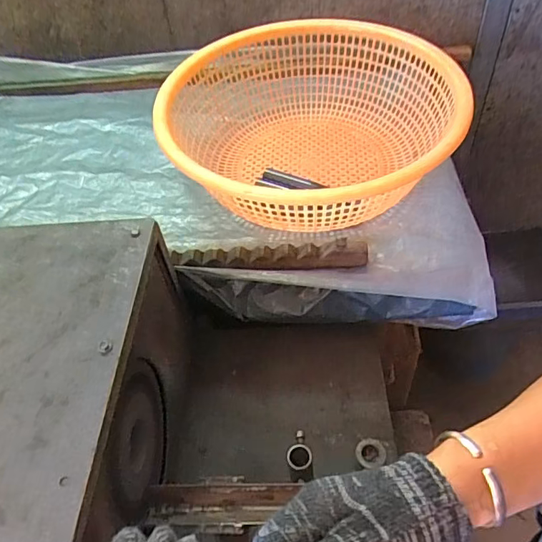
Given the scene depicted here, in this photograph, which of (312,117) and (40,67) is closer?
(312,117)

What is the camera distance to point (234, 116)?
0.80 meters

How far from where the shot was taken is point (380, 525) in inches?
10.59

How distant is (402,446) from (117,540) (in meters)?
1.03

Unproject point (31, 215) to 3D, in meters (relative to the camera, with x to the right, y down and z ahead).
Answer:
(-0.353, -0.082, 0.708)

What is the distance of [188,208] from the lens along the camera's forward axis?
69.1 cm

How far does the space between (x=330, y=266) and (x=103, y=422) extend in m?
0.33

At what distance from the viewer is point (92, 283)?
0.48 metres

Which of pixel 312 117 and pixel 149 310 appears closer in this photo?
pixel 149 310

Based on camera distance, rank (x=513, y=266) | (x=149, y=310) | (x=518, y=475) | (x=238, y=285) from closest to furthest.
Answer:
(x=518, y=475) → (x=149, y=310) → (x=238, y=285) → (x=513, y=266)

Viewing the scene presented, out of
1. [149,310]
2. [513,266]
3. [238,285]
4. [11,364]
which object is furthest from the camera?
[513,266]

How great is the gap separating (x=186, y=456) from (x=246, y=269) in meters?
0.24

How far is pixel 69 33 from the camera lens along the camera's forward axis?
36.68 inches

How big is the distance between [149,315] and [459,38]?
801 millimetres

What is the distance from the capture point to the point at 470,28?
0.91 meters

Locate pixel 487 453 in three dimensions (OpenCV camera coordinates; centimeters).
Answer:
(14.0, 11.8, 31.0)

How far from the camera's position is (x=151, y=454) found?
0.49m

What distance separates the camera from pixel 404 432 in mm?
1148

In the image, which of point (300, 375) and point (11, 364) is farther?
point (300, 375)

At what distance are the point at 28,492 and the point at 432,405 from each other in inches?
53.51

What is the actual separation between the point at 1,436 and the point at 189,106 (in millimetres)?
513

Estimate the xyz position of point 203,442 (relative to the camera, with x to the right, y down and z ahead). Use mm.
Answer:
(-83, 210, 586)

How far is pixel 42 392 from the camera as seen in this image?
40.1cm
